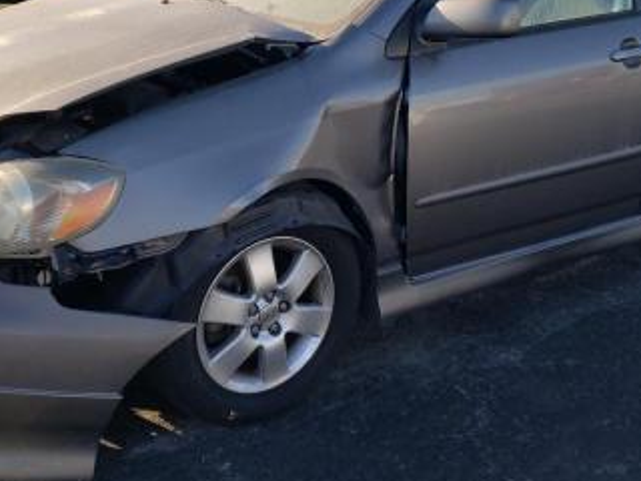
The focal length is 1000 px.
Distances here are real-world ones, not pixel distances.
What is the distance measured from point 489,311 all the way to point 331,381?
834 millimetres

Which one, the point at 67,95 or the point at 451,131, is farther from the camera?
the point at 451,131

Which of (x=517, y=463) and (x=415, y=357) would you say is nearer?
(x=517, y=463)

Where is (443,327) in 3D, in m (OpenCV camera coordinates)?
(0.45, 0.32, 3.71)

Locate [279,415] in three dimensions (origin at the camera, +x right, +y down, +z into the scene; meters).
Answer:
(-0.12, 0.52, 3.06)

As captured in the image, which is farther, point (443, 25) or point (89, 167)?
point (443, 25)

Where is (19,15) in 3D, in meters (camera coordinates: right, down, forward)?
(-1.05, -0.78, 3.45)

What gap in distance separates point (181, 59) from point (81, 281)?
0.66m

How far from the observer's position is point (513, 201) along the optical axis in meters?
3.41

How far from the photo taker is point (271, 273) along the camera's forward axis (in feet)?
9.41

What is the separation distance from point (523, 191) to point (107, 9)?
5.05 feet

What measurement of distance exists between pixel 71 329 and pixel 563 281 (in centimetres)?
232

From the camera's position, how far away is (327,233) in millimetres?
2941

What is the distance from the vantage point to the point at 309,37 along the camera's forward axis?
2993 mm

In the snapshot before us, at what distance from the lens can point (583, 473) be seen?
2.89 m

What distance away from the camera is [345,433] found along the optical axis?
9.89 feet

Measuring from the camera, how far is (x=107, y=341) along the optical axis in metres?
2.49

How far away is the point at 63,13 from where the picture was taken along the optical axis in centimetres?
337

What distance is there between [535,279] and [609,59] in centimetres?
103

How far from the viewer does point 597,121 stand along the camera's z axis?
11.6 feet

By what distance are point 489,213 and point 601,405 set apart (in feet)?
2.32
